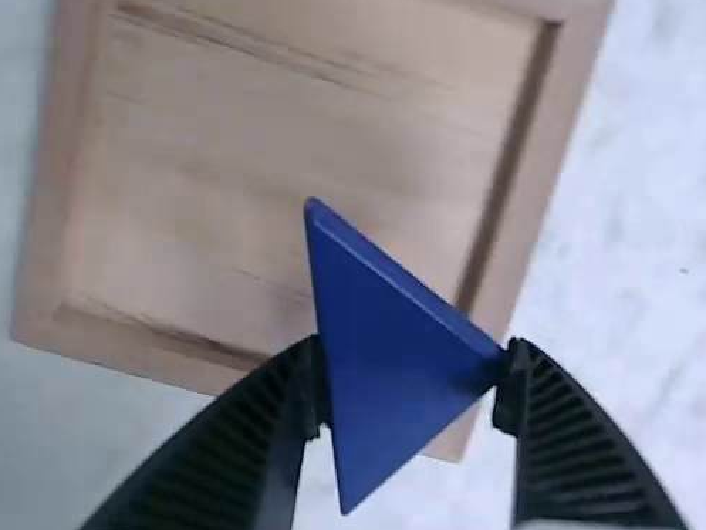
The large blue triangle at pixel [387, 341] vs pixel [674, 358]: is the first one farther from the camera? No.
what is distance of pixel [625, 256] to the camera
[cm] 16.4
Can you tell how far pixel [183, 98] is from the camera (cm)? 15.9
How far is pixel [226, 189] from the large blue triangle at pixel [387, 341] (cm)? 6.8
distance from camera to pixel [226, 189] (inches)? 6.5
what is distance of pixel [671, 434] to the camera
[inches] 6.9
